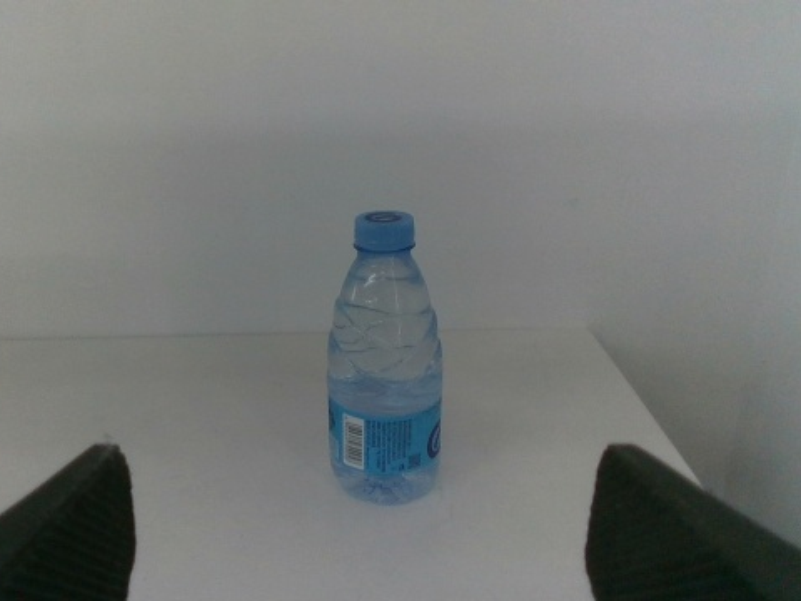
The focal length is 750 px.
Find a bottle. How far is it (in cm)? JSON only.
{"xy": [382, 381], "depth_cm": 39.7}
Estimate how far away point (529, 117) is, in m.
0.567
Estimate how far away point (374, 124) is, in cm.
57.2
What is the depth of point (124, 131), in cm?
57.9
